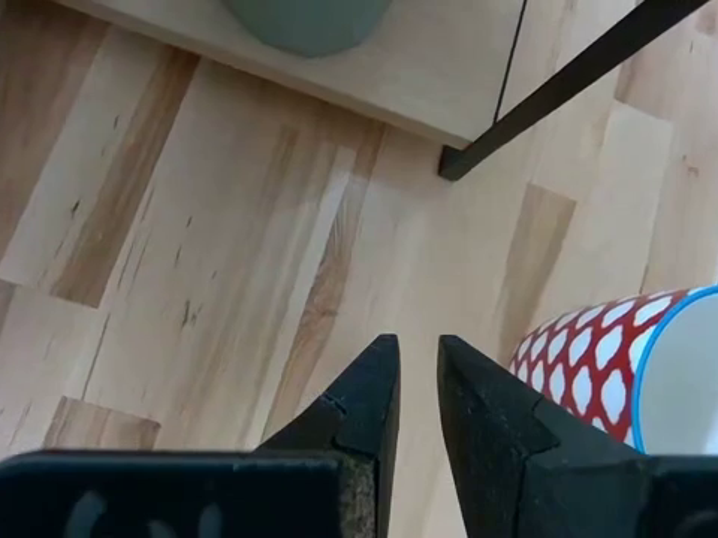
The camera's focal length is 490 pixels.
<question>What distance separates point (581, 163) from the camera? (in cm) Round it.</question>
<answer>27 cm</answer>
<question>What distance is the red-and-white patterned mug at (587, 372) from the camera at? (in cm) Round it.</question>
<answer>17 cm</answer>
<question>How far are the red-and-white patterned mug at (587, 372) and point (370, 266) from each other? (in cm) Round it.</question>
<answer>11 cm</answer>
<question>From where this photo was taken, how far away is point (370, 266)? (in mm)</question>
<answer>244 mm</answer>
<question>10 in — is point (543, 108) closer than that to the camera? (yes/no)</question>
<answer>Yes</answer>
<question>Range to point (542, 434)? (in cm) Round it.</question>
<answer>6 cm</answer>
